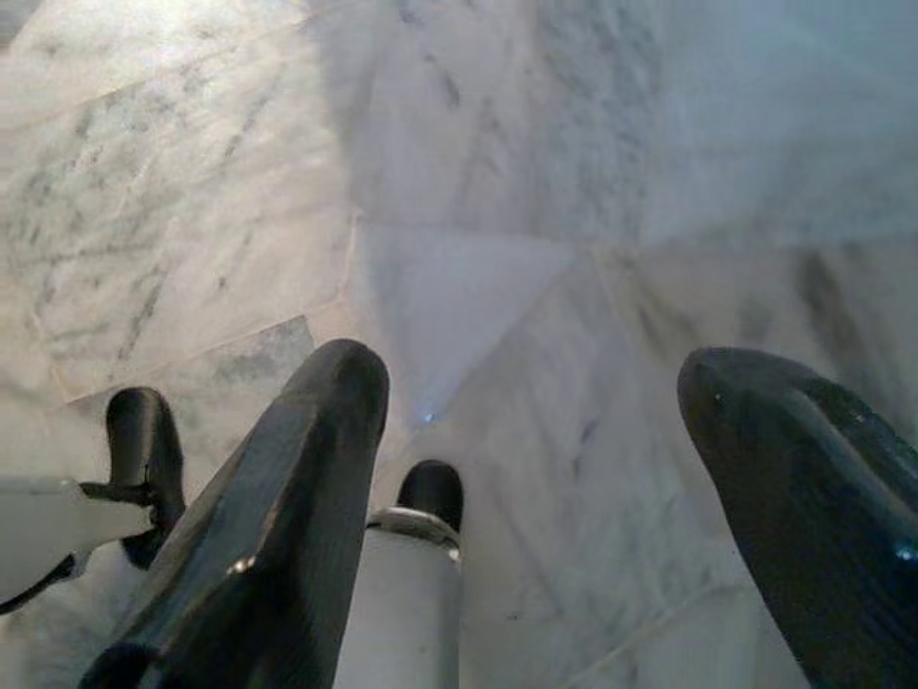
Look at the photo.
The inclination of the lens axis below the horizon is 88 deg.
